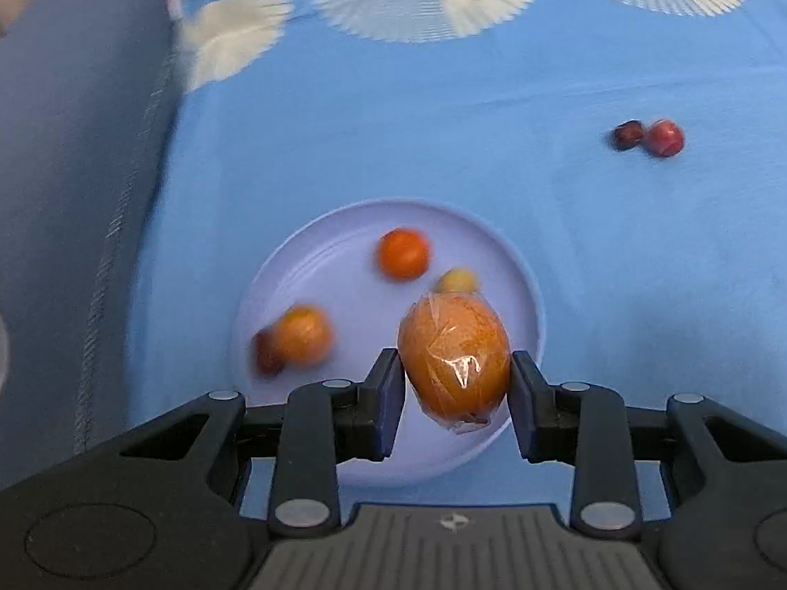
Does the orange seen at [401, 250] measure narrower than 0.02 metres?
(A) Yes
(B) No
(B)
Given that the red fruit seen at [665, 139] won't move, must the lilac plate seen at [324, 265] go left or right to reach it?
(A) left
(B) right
(B)
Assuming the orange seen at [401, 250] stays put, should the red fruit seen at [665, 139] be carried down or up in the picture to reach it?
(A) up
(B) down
(B)
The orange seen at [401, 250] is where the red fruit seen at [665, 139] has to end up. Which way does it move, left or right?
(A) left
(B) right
(A)
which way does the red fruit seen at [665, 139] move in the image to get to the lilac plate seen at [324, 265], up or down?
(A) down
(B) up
(A)
